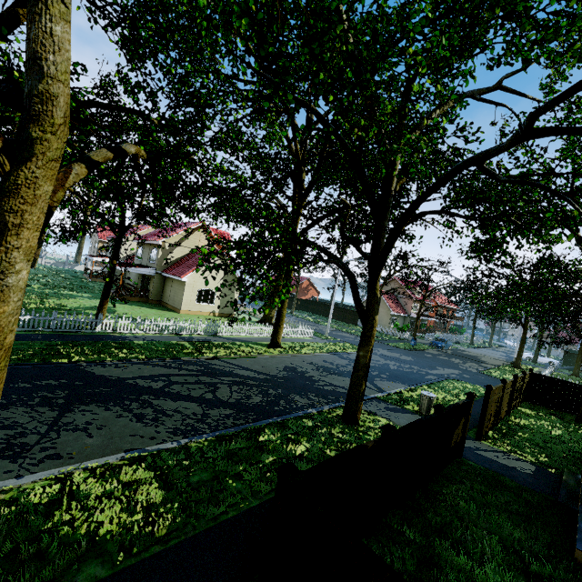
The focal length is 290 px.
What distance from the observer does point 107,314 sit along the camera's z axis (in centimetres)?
2108

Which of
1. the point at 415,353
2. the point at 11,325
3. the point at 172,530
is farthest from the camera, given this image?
the point at 415,353

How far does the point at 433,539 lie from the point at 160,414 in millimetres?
7867

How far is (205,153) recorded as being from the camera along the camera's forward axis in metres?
11.6

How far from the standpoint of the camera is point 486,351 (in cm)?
4956

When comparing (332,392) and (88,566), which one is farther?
(332,392)

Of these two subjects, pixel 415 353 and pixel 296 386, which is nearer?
pixel 296 386

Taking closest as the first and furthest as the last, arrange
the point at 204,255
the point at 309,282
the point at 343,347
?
1. the point at 204,255
2. the point at 343,347
3. the point at 309,282

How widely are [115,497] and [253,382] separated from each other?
317 inches

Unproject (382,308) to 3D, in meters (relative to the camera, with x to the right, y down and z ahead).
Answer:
(15.33, 2.97, 48.81)

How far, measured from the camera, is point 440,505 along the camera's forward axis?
7.06 m

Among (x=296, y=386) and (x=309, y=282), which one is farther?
(x=309, y=282)

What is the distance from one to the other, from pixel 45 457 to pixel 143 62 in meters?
14.1

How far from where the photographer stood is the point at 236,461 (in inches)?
296

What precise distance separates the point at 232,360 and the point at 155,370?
4545 mm

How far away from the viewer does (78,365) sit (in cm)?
1182

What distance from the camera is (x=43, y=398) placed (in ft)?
28.9

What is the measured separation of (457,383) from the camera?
846 inches

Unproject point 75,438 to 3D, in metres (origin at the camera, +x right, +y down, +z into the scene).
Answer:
(-5.41, 3.70, 7.29)

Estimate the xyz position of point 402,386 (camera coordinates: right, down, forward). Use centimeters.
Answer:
(681, 586, 1778)

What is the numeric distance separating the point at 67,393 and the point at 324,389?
33.9 feet

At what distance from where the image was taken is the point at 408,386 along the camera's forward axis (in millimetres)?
18047

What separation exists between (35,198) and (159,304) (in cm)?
2892
